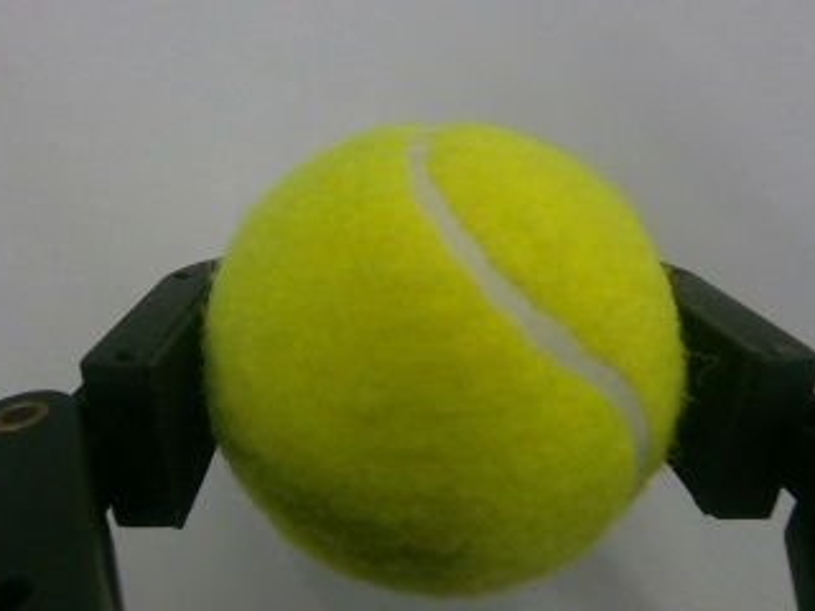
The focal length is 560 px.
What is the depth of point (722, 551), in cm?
13.1
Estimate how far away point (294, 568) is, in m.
0.135
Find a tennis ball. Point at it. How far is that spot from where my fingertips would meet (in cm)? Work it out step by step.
Where the fingertips would meet: pixel (427, 337), depth ≈ 11.2 cm
Tennis ball: pixel (446, 355), depth ≈ 6.1 cm
Ahead = object depth − fingertip depth = 6.1 − 11.2 = -5.1 cm
Right of the fingertips ≈ -0.2 cm
Down from the fingertips ≈ -0.1 cm
Distance = √(ahead² + right² + down²) = √((-5.1)² + (-0.2)² + (-0.1)²) = 5.1 cm
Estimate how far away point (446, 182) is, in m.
0.064
